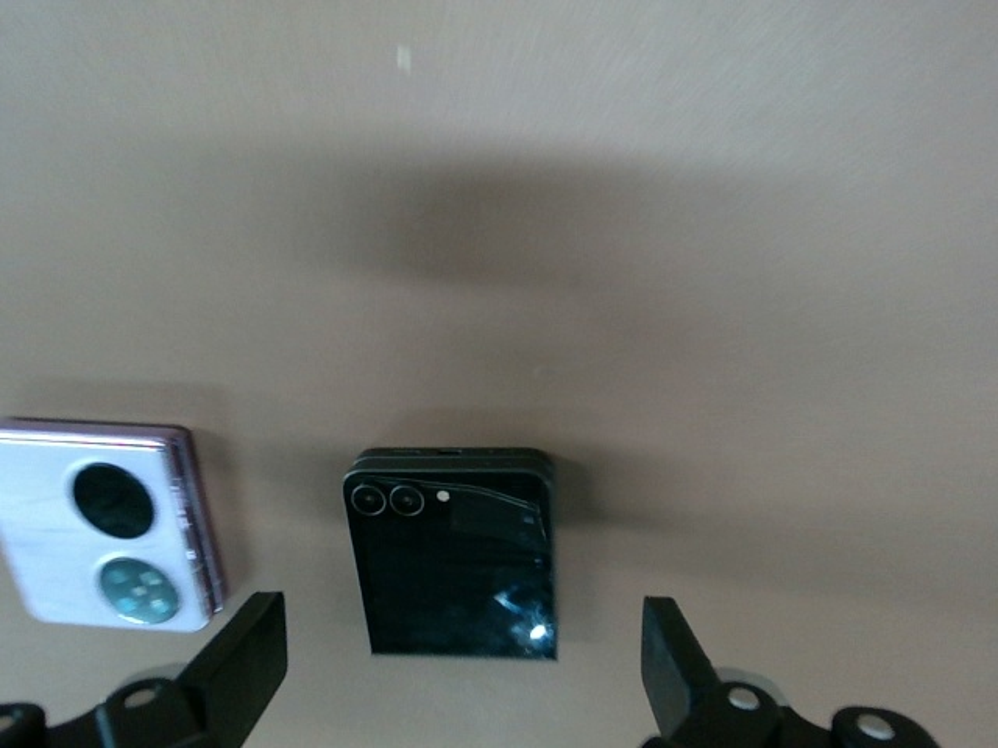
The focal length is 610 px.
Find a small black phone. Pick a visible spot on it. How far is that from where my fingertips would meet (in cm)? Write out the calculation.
Where the fingertips would meet: at (465, 609), depth ≈ 16.4 cm
Small black phone: at (452, 533), depth ≈ 20.9 cm
Ahead = object depth - fingertip depth = 20.9 - 16.4 = 4.5 cm
Right of the fingertips ≈ -0.7 cm
Down from the fingertips ≈ -0.9 cm
Distance = √(ahead² + right² + down²) = √(4.5² + (-0.7)² + (-0.9)²) = 4.6 cm
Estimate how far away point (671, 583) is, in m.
0.226
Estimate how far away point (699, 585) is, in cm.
22.5
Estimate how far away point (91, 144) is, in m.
0.183
